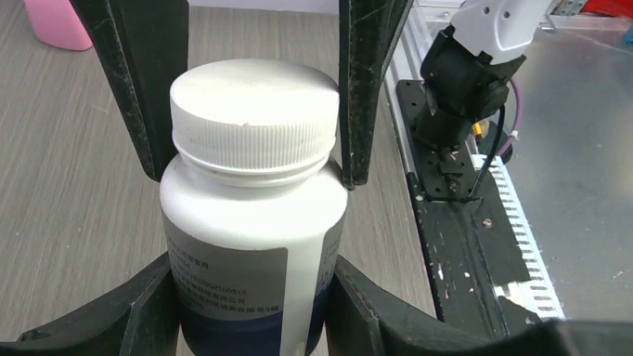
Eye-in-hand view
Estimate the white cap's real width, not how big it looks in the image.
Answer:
I'd say 3.6 cm.
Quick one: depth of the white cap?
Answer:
About 8.5 cm.
